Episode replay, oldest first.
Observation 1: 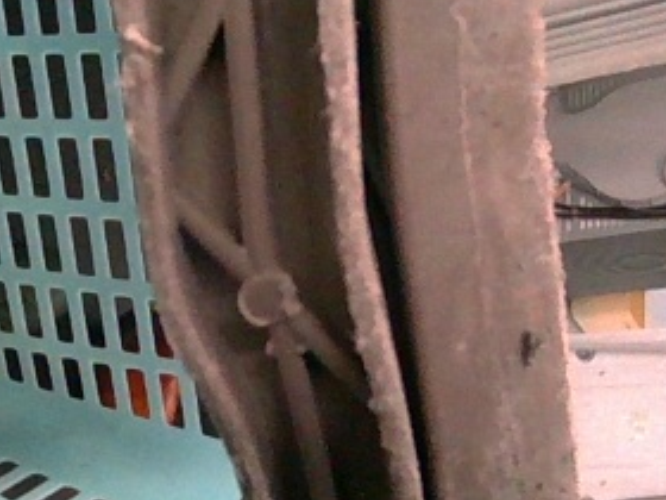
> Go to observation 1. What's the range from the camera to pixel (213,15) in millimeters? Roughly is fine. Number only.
71
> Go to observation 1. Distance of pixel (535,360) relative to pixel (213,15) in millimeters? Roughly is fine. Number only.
35
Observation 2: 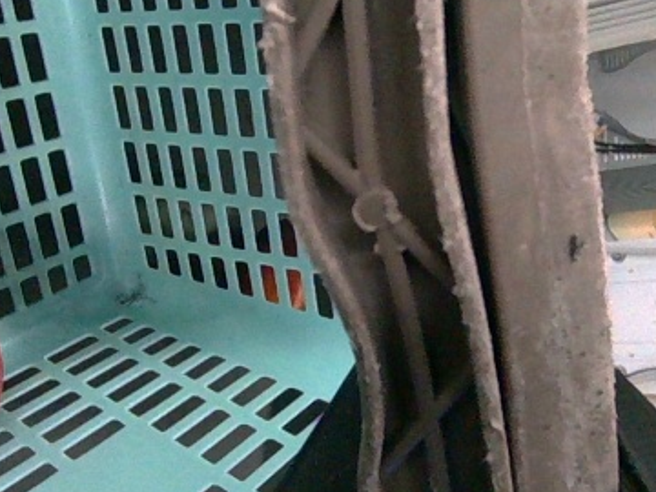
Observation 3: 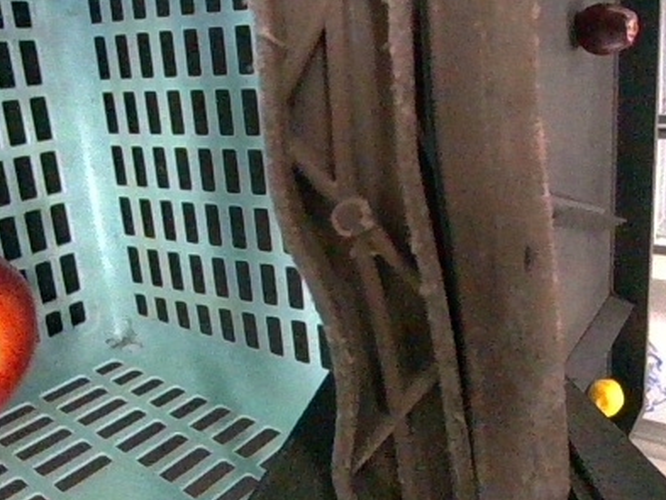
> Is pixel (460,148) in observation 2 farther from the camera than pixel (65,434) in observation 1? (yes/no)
no
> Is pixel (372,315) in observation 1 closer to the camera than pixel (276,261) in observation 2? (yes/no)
yes
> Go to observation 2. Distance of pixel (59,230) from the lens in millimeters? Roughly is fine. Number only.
366
